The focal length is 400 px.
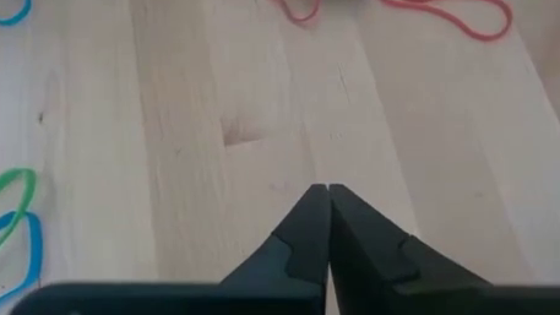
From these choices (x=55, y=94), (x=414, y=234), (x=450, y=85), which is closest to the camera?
(x=414, y=234)

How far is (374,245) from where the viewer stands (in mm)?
72

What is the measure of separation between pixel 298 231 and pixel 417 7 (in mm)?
217

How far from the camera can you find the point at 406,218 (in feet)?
0.694

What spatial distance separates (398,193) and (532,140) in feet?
0.264

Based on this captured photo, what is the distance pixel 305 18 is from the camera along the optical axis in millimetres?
247

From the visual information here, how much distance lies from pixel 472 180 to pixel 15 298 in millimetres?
255

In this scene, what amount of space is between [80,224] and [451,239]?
0.664 ft

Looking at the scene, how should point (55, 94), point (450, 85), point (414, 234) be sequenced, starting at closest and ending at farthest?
1. point (414, 234)
2. point (450, 85)
3. point (55, 94)

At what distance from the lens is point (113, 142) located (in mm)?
238

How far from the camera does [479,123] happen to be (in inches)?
8.74

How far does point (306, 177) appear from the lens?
22.2 centimetres

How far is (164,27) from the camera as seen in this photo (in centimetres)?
25.7

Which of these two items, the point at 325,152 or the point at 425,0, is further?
the point at 425,0

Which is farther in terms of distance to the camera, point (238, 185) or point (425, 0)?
point (425, 0)

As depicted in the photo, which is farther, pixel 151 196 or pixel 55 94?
pixel 55 94

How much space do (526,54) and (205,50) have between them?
0.637ft

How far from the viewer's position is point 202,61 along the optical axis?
0.813 feet

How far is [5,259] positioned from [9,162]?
57 millimetres

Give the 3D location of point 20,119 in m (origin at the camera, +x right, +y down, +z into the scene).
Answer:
(-0.162, -0.024, 0.248)

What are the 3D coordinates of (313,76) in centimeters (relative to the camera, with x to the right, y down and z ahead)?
(2.0, -4.9, 23.9)

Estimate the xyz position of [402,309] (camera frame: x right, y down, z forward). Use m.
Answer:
(0.017, 0.022, 0.057)

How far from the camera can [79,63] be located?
0.256 metres
